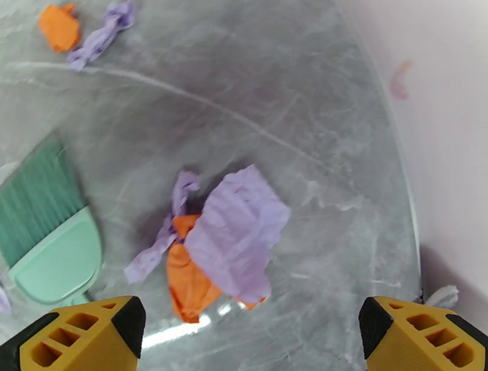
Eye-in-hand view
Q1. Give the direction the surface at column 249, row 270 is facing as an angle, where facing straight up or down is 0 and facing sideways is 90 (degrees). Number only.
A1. 47

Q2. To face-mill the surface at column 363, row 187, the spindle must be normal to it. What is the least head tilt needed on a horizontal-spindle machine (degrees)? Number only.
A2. 90

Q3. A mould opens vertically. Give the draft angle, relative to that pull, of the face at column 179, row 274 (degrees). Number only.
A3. 74

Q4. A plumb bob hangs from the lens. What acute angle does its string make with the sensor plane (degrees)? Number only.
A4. 76

